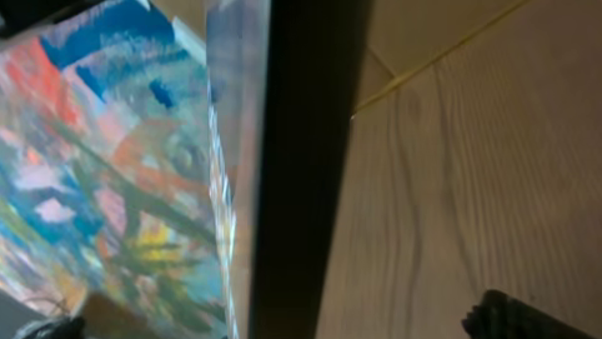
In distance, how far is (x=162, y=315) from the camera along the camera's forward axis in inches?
58.19

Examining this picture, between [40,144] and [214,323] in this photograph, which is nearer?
[40,144]

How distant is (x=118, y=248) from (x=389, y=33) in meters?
1.033

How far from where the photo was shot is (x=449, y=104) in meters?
0.558

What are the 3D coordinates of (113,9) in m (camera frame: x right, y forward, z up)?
(-0.340, 0.713, 0.289)

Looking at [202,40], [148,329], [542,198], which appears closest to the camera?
[542,198]

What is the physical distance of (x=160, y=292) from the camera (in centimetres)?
136.6

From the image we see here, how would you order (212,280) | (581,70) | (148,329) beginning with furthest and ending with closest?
(148,329)
(212,280)
(581,70)

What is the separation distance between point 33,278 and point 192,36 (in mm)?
1362

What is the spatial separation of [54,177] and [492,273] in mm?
1111

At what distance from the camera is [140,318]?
60.53 inches

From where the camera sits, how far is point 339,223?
55.9 cm

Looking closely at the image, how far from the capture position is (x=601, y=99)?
0.389 metres

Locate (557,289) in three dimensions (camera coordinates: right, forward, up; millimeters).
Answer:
(183, 302, -86)

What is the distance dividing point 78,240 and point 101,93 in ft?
2.133

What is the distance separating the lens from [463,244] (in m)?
0.387

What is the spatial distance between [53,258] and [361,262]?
133.3 centimetres

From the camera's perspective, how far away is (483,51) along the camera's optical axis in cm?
58.0

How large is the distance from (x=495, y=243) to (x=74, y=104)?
0.878m

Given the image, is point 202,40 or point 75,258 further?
point 75,258

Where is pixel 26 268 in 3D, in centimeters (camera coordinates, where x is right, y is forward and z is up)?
(-107.1, 146.7, -38.4)

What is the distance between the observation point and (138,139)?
0.914 meters

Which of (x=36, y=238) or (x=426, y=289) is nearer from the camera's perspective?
(x=426, y=289)
